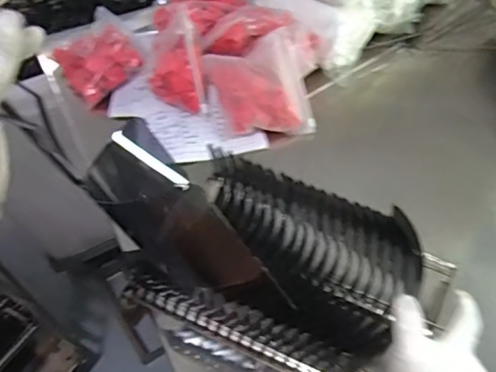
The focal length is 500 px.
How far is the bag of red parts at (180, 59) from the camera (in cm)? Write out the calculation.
Opposite edges: (177, 6), (191, 114)
Physical span ~ 14.8 cm
Span in pixels = sqrt((191 - 177)**2 + (114 - 6)**2) = 109 px
Distance from the camera = focal length * physical span / span in pixels = 500 * 14.8 / 109 = 67.9 cm
